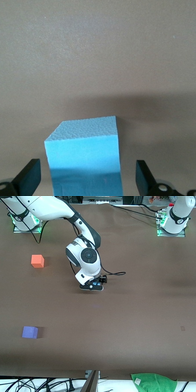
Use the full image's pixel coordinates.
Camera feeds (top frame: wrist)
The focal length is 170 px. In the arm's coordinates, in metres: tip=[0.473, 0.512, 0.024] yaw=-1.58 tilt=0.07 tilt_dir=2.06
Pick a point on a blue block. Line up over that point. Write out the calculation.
Blue block: at (84, 172)
Where the gripper would land: (89, 163)
Error right in the picture ≈ 0.000 m
Error up in the picture ≈ 0.013 m, after correcting for the viewing angle (in raw pixels, the point is below the landing spot)
Picture right, in the arm's axes = (cos(yaw), sin(yaw)) = (cos(-1.58), sin(-1.58)) = (-0.009, -1.000)
Picture up, in the arm's axes = (-sin(yaw), cos(yaw)) = (1.000, -0.009)
Move = error right * picture right + error up * picture up = 0.000 * (-0.009, -1.000) + 0.013 * (1.000, -0.009) = (0.013, 0.000) m
New position = tip + move = (0.473, 0.512) + (0.013, 0.000) = (0.486, 0.512) m
Distance to move = sqrt(0.013^2 + 0.000^2) = 0.013 m
Lined up before the move (within 0.02 m)? 0.013 < 0.02, so yes
